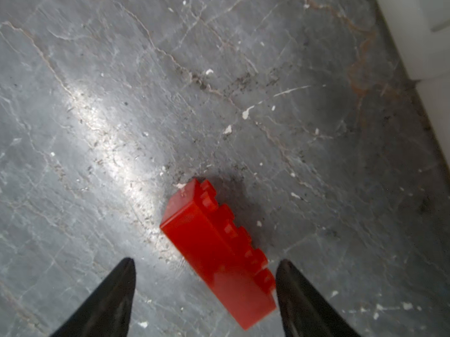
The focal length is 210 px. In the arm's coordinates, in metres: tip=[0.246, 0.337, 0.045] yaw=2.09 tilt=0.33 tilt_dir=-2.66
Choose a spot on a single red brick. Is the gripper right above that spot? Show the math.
Single red brick: at (218, 253)
Spot straight below the gripper: (211, 269)
Gap right in the image: about 0.002 m
Gap up in the image: about 0.008 m
Image right, in the arm's axes = (cos(yaw), sin(yaw)) = (cos(2.09), sin(2.09)) = (-0.496, 0.868)
Image up, in the arm's axes = (-sin(yaw), cos(yaw)) = (-0.868, -0.496)
Move = gap right * image right + gap up * image up = 0.002 * (-0.496, 0.868) + 0.008 * (-0.868, -0.496) = (-0.008, -0.002) m
New position = tip + move = (0.246, 0.337) + (-0.008, -0.002) = (0.238, 0.335) m
Length of the move = sqrt((-0.008)^2 + (-0.002)^2) = 0.008 m
Lined up (within 0.02 m)? 0.008 < 0.02, so yes
